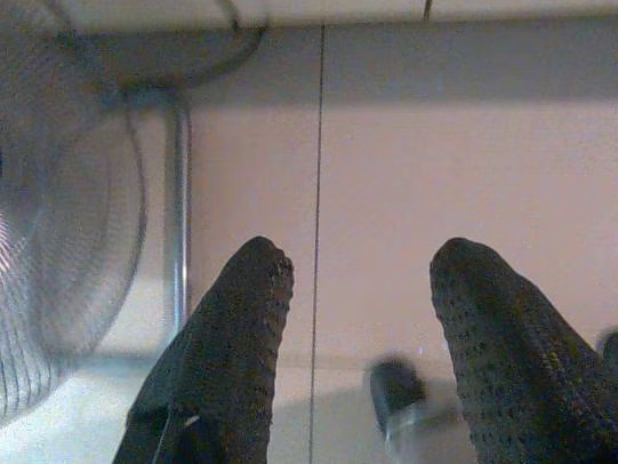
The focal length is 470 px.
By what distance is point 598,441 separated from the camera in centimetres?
5.4

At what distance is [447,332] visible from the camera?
9.4 centimetres

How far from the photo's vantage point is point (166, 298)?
27.13 inches

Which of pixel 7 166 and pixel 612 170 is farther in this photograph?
pixel 612 170

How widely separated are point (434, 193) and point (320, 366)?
0.293 meters

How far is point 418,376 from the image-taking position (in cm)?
62.7

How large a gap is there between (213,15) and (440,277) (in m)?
0.650

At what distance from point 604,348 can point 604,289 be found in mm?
76

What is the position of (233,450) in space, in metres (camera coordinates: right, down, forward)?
(-0.010, 0.029, 0.062)

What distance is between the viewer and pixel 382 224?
658 mm

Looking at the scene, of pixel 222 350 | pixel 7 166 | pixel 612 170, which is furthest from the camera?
pixel 612 170

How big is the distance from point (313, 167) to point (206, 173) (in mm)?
165

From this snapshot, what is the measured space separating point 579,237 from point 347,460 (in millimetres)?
437

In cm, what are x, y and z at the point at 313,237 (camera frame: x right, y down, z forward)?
(0.7, 0.8, 67.5)

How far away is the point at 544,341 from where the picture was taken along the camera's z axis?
6.6 cm

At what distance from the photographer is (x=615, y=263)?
1.976ft

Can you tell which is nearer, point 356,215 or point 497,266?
point 497,266

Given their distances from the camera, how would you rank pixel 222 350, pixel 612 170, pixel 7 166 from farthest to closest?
pixel 612 170 → pixel 7 166 → pixel 222 350

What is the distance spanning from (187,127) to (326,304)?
33.6cm

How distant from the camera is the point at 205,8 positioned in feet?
2.060

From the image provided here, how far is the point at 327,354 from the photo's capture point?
651 mm

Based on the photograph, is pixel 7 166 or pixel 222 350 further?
pixel 7 166

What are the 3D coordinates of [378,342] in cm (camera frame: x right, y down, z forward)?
(9.8, 15.4, 64.0)
